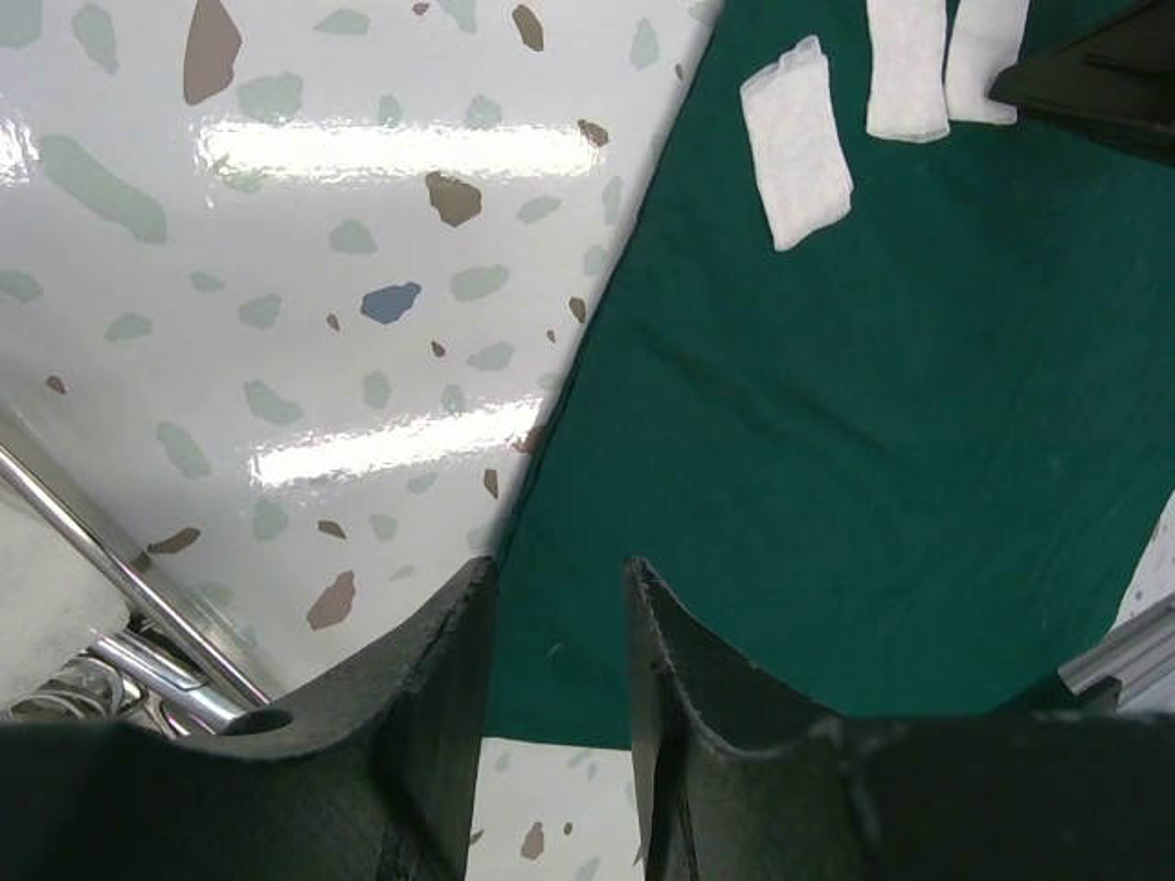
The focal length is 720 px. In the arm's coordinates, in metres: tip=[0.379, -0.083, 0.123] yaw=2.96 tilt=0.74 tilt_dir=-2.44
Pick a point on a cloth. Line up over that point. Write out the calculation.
Cloth: at (801, 173)
Spot straight below the gripper: (407, 435)
Offset right in the image ~ 0.168 m
Offset up in the image ~ 0.090 m
Image right, in the arm's axes = (cos(yaw), sin(yaw)) = (cos(2.96), sin(2.96)) = (-0.984, 0.181)
Image up, in the arm's axes = (-sin(yaw), cos(yaw)) = (-0.181, -0.984)
Move = offset right * image right + offset up * image up = 0.168 * (-0.984, 0.181) + 0.090 * (-0.181, -0.984) = (-0.182, -0.058) m
Goal = tip + move = (0.379, -0.083) + (-0.182, -0.058) = (0.197, -0.141) m
Distance to move = sqrt((-0.182)**2 + (-0.058)**2) = 0.191 m
Already lined up (within 0.02 m)? 0.191 >= 0.02, so no
